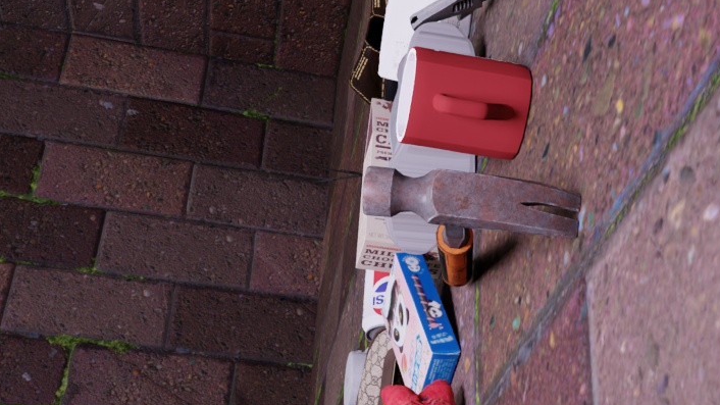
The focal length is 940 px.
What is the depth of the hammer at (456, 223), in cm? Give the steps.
Edges: (360, 207), (578, 234)
Actual size across the line of sight ≈ 17.2 cm
Apparent size = √((578 − 360)² + (234 − 207)²) = 220 px
Distance = focal length × actual size ÷ apparent size = 940 × 17.2 ÷ 220 = 73.5 cm
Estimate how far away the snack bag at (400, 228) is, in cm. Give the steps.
Edges: (387, 101), (376, 270)
Actual size across the line of sight ≈ 19.3 cm
Apparent size = √((387 − 376)² + (270 − 101)²) = 169 px
Distance = focal length × actual size ÷ apparent size = 940 × 19.3 ÷ 169 = 107.3 cm
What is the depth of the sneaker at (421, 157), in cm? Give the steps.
Edges: (437, 24), (427, 252)
Actual size across the line of sight ≈ 23.6 cm
Apparent size = √((437 − 427)² + (252 − 24)²) = 228 px
Distance = focal length × actual size ÷ apparent size = 940 × 23.6 ÷ 228 = 97.3 cm
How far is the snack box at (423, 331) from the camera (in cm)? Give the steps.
Edges: (396, 254), (437, 380)
Actual size across the line of sight ≈ 13.8 cm
Apparent size = √((437 − 396)² + (380 − 254)²) = 133 px
Distance = focal length × actual size ÷ apparent size = 940 × 13.8 ÷ 133 = 97.5 cm
